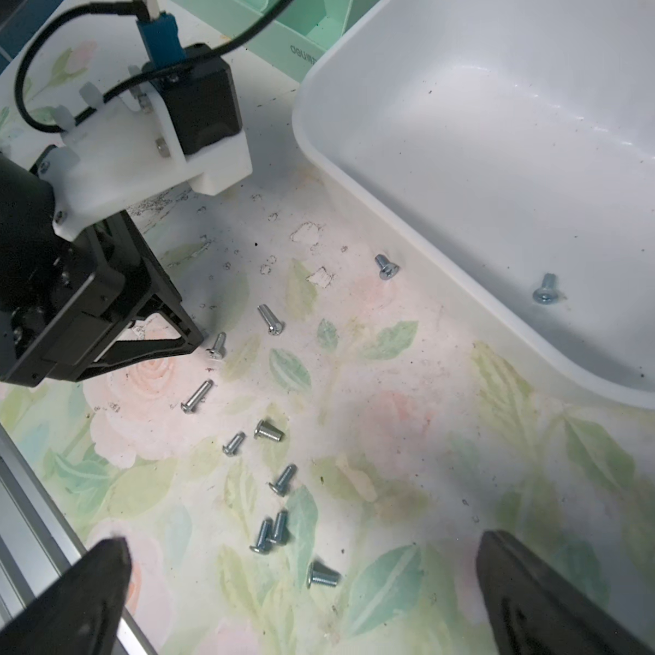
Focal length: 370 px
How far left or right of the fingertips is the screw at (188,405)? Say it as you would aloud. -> seven centimetres left
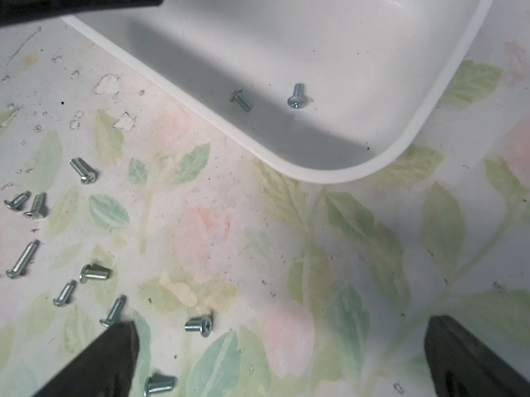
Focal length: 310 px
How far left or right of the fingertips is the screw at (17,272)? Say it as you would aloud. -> eighteen centimetres left
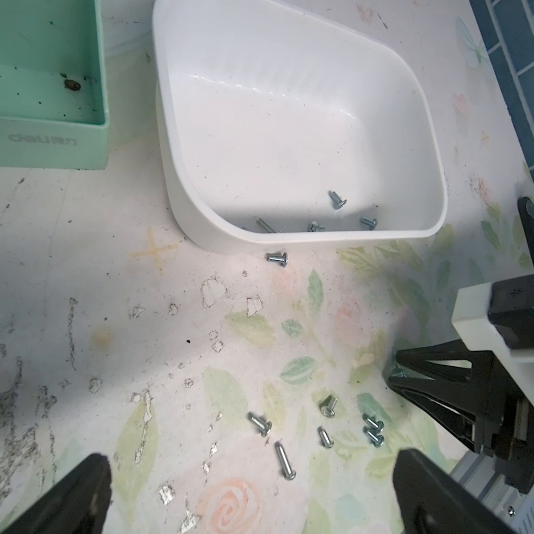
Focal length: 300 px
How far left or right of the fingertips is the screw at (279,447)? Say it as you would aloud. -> two centimetres right
